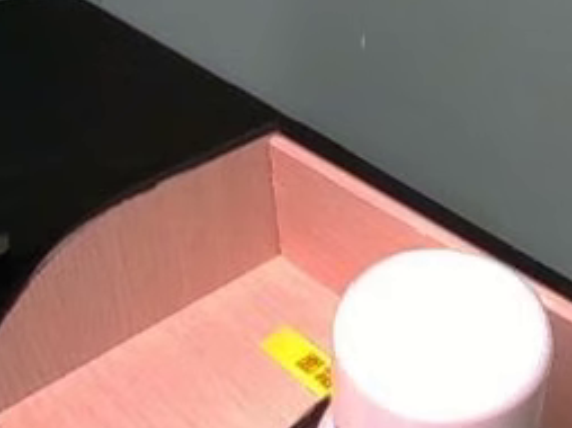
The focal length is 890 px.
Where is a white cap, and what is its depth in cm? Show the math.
Position in the image: (442, 334)
Endpoints: (337, 373), (546, 379)
Size in pixels = sqrt((546 - 337)^2 + (379 - 373)^2) = 209 px
Real size ≈ 3.0 cm
Distance from the camera = focal length * real size / size in pixels = 890 * 3.0 / 209 = 12.8 cm
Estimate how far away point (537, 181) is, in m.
0.47
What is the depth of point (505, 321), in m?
0.13
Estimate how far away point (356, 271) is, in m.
0.31
